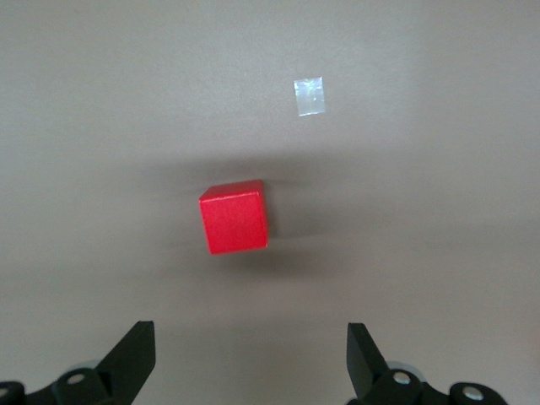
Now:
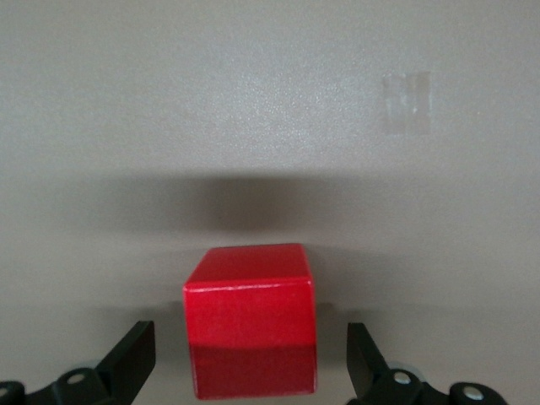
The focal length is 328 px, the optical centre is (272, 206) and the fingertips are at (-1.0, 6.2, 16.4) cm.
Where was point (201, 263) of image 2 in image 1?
[206, 191]
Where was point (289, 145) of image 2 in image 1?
[247, 125]
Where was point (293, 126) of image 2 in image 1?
[248, 114]
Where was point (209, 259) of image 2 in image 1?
[211, 189]
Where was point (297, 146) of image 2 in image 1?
[251, 125]
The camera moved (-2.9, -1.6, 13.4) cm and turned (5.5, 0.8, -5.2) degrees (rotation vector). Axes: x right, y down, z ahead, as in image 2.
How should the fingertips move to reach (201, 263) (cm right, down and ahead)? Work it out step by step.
In image 1: (206, 191)
Lens distortion: small
Without the rotation = (206, 191) rotated by (-5.5, -0.8, 5.2) degrees = (201, 216)
Parallax in y = 216 − 263 = -47 px
Pixels from centre = 216 − 206 = 10 px
Depth = (focal length × move down − pixels from centre × move ahead) ÷ parallax = (328 × (-1.6) − 10 × 13.4) ÷ (-47) = (-524.8 − 134) ÷ (-47) = -658.8 ÷ (-47) = 14.0 cm
Right of the camera = (x − centre x) × depth ÷ focal length = (201 − 272) × 14.0 ÷ 328 = -3.0 cm
Down from the camera = (y − centre y) × depth ÷ focal length = (263 − 206) × 14.0 ÷ 328 = 2.4 cm
From the fingertips = (right, down, depth) − fingertips = (-3.0, 2.4, 14.0) − (-1.0, 6.2, 16.4) = (-2.0, -3.8, -2.4) cm
If I closed now, would that point be between the fingertips? no
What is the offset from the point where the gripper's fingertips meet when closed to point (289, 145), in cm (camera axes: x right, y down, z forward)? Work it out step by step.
In image 1: (247, 125)
Lens distortion: small
Without the rotation = (247, 125) rotated by (-5.5, -0.8, 5.2) degrees = (249, 156)
Parallax in x = 249 − 289 = -40 px
Pixels from centre = 249 − 272 = -23 px
Depth = (focal length × move right − pixels from centre × move ahead) ÷ parallax = (328 × (-2.9) − (-23) × 13.4) ÷ (-40) = (-951.2 − (-308.2)) ÷ (-40) = -643 ÷ (-40) = 16.1 cm
Right of the camera = (x − centre x) × depth ÷ focal length = (289 − 272) × 16.1 ÷ 328 = 0.8 cm
Down from the camera = (y − centre y) × depth ÷ focal length = (145 − 206) × 16.1 ÷ 328 = -3.0 cm
From the fingertips = (right, down, depth) − fingertips = (0.8, -3.0, 16.1) − (-1.0, 6.2, 16.4) = (1.8, -9.2, -0.3) cm
If I closed now, would that point be between the fingertips? no
